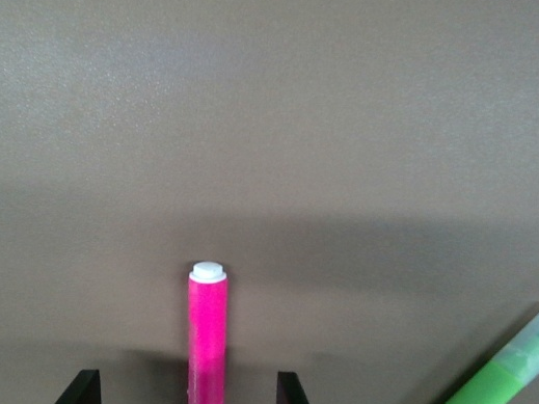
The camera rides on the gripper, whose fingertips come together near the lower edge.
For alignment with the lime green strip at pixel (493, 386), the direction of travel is right.
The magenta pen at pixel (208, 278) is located 5 centimetres from the end effector's fingertips.
